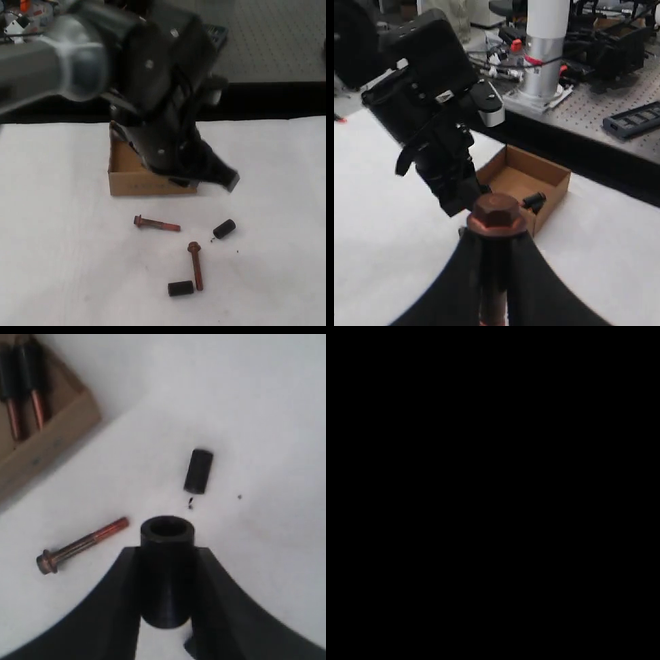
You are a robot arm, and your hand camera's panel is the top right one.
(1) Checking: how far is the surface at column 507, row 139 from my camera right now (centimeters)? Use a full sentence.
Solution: The camera is separated from the surface at column 507, row 139 by 83.9 cm.
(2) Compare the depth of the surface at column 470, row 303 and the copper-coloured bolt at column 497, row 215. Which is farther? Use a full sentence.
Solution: Of the surface at column 470, row 303 and the copper-coloured bolt at column 497, row 215, the more remote from the camera is the copper-coloured bolt at column 497, row 215.
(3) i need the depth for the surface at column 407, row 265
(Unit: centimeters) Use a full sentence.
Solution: Relative to the camera, the surface at column 407, row 265 sits at a depth of 53.9 cm.
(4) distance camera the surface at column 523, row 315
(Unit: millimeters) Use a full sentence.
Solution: Measured from the camera, the surface at column 523, row 315 is 64 mm away.
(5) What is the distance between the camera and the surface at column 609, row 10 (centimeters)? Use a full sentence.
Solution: The camera is separated from the surface at column 609, row 10 by 125.5 cm.
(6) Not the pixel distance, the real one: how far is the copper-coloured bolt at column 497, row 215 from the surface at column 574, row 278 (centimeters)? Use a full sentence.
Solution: The distance of the copper-coloured bolt at column 497, row 215 from the surface at column 574, row 278 is about 47.0 cm.
